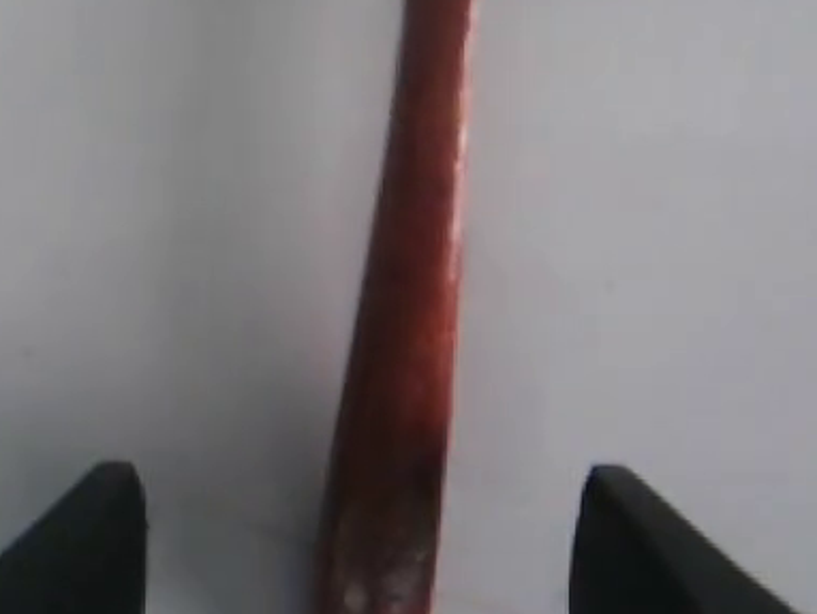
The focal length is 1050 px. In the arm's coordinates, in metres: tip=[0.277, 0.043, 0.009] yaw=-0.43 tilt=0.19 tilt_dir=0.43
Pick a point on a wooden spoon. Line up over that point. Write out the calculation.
Wooden spoon: at (386, 480)
Spot straight below the gripper: (357, 508)
Offset right in the image ≈ 0.004 m
Offset up in the image ≈ 0.003 m
Image right, in the arm's axes = (cos(yaw), sin(yaw)) = (cos(-0.43), sin(-0.43)) = (0.909, -0.417)
Image up, in the arm's axes = (-sin(yaw), cos(yaw)) = (0.417, 0.909)
Move = offset right · image right + offset up · image up = 0.004 · (0.909, -0.417) + 0.003 · (0.417, 0.909) = (0.005, 0.001) m
Goal = tip + move = (0.277, 0.043) + (0.005, 0.001) = (0.282, 0.044) m
Length of the move = √(0.005² + 0.001²) = 0.005 m
Lined up before the move (within 0.02 m)? 0.005 < 0.02, so yes
